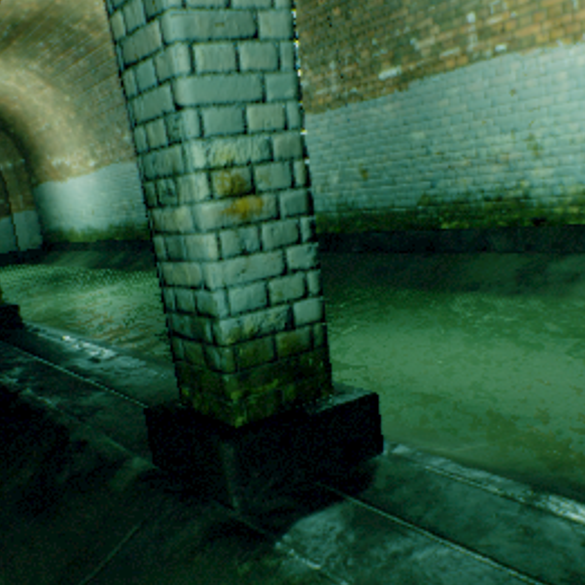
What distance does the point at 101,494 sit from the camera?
8.74 ft

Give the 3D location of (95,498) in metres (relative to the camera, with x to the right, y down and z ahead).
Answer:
(-0.76, 0.79, 2.66)

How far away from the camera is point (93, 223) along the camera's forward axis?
57.2ft

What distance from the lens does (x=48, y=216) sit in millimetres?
20324

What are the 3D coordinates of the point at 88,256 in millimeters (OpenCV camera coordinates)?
(-4941, -813, 17156)

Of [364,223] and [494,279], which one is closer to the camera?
[494,279]

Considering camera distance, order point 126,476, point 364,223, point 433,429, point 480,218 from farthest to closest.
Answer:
point 364,223 > point 480,218 > point 433,429 > point 126,476

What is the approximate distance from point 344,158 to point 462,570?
26.2ft

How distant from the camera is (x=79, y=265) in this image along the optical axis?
16806 millimetres

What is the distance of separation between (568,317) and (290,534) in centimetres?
431

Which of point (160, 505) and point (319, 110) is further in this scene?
point (319, 110)

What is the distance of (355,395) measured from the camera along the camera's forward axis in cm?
251

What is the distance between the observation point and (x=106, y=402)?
371 centimetres

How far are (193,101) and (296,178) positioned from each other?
43cm

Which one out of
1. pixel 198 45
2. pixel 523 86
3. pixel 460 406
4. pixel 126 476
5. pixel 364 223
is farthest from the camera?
pixel 364 223

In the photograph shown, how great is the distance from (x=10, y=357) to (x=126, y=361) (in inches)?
48.9

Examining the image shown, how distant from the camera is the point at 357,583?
1750 millimetres

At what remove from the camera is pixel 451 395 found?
15.2 ft

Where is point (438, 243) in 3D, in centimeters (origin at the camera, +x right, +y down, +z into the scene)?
(162, -52, 817)

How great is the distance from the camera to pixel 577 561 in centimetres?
174

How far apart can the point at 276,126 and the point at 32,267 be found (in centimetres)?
1829

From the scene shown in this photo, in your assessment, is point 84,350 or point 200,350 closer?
point 200,350

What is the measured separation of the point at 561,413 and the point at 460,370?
3.68ft
